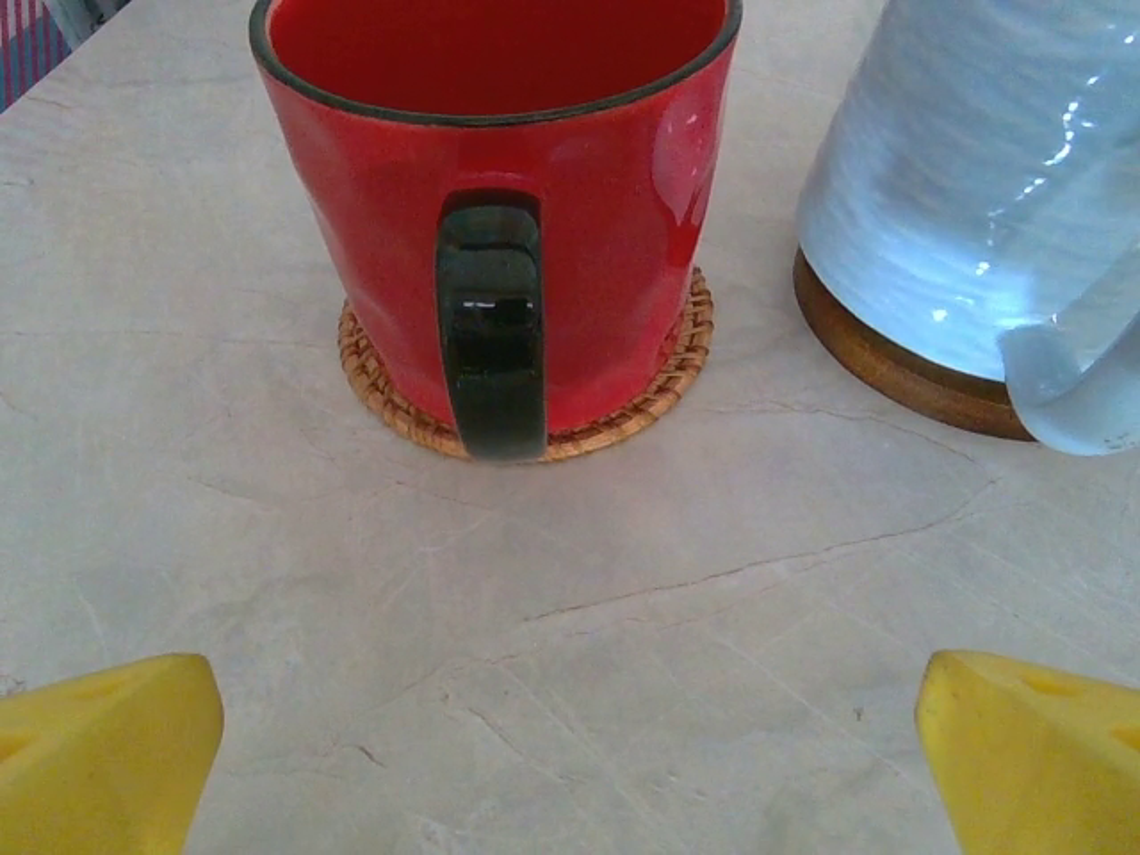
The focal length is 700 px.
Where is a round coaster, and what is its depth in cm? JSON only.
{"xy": [968, 401], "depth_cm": 17.2}
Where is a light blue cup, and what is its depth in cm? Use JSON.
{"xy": [971, 200], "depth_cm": 14.3}
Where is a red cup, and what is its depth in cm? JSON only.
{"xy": [504, 159], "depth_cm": 10.2}
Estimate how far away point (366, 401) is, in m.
0.187
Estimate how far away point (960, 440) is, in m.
0.176
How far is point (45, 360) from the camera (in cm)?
20.2
